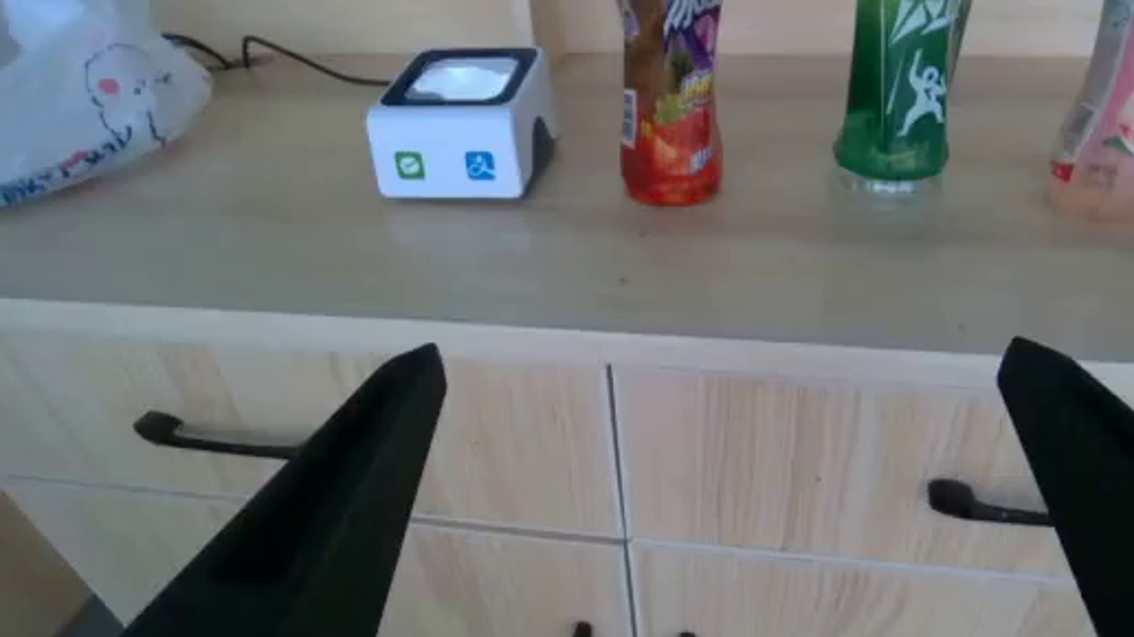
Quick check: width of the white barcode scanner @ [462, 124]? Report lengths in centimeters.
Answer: About 12.4 centimeters, judging by the image.
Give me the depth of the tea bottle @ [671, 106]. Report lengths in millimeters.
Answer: Looks like 419 millimeters.
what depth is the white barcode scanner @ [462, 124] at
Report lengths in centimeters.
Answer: About 44.8 centimeters.
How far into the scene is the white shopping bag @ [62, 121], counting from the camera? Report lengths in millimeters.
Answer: Roughly 502 millimeters.
